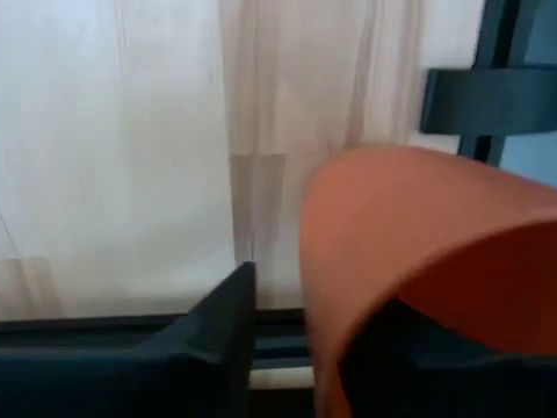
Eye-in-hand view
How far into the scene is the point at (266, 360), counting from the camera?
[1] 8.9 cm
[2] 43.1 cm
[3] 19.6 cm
3

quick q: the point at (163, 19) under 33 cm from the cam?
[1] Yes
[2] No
1

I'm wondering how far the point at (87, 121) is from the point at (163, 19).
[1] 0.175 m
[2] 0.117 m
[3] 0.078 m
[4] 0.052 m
4

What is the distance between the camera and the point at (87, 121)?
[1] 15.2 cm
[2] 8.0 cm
1

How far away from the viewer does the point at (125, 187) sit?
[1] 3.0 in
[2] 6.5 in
2

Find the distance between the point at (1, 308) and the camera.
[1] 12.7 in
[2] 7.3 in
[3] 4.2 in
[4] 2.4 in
2

